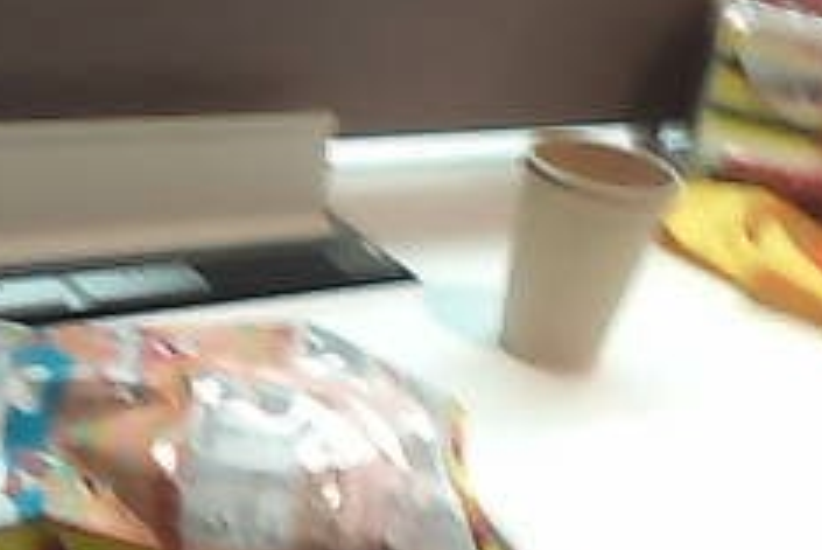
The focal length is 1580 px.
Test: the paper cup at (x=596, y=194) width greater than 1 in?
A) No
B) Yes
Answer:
B
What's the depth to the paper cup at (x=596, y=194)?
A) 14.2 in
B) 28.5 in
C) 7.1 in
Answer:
B
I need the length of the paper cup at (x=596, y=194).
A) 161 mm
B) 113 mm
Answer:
B
